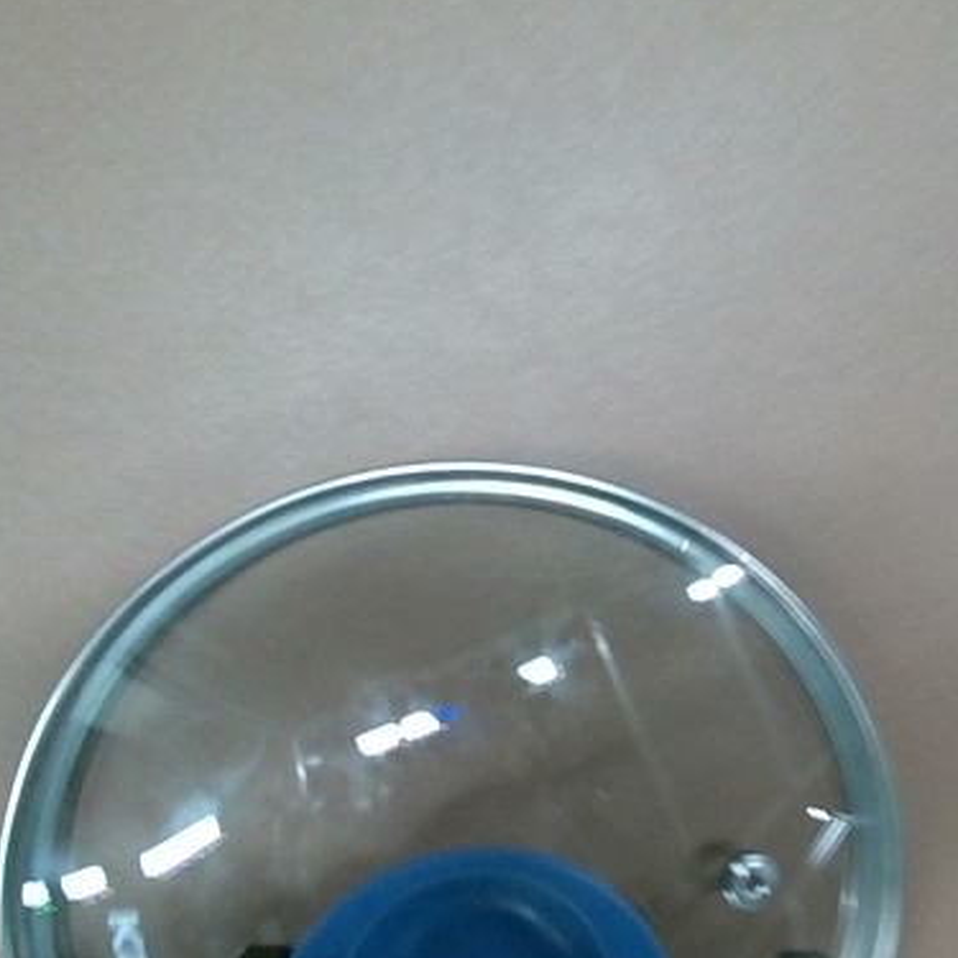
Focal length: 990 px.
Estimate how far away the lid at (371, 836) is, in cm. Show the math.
Actual size ≈ 18.1 cm
Edge pixels: (6, 836), (897, 836)
Size in the image = 897 - 6 = 891 px
Depth = focal length * actual size / size in the image = 990 * 18.1 / 891 = 20.1 cm
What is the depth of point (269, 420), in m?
0.189
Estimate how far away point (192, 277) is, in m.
0.183
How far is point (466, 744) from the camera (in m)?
0.203
